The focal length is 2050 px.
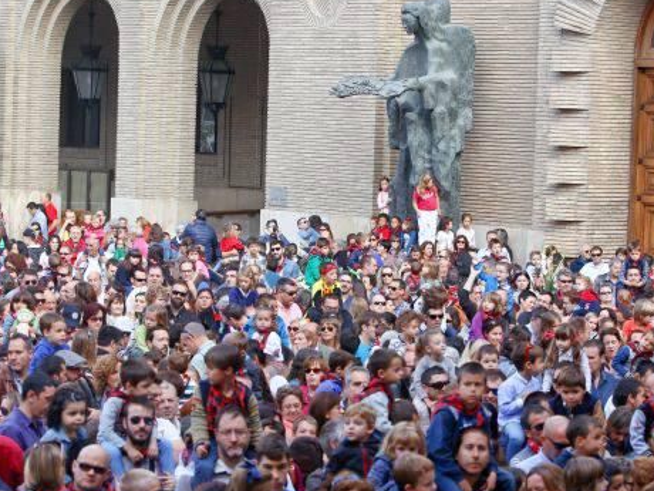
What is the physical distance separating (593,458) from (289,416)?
3.03m

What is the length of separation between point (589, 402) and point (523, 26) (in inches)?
632

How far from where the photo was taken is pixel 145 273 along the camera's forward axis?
1974cm

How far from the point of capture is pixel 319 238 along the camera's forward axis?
25.9 m

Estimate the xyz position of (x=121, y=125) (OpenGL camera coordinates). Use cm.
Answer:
(-339, 197, -3415)

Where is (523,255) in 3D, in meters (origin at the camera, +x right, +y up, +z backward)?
(2.68, -0.13, -27.89)

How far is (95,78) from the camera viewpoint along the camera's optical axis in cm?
3686

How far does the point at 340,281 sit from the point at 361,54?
9.20 m

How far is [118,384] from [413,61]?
51.8 ft

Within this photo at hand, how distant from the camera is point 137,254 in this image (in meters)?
21.7

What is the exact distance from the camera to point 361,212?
29740 mm

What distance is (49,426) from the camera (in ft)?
36.4

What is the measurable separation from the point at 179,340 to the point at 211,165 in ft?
77.5

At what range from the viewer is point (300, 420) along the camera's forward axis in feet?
38.1

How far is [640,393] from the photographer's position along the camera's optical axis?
40.9 ft

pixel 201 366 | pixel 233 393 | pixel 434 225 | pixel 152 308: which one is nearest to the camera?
pixel 233 393

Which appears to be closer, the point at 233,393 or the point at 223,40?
the point at 233,393

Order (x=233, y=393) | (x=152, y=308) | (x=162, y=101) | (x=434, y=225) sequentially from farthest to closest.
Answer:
(x=162, y=101) → (x=434, y=225) → (x=152, y=308) → (x=233, y=393)

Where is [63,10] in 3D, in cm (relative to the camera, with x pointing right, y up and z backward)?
(-465, 414, -3656)

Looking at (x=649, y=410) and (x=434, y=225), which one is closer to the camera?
(x=649, y=410)

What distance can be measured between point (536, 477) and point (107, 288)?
1220cm

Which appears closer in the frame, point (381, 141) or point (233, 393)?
point (233, 393)

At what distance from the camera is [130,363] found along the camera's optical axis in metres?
11.7
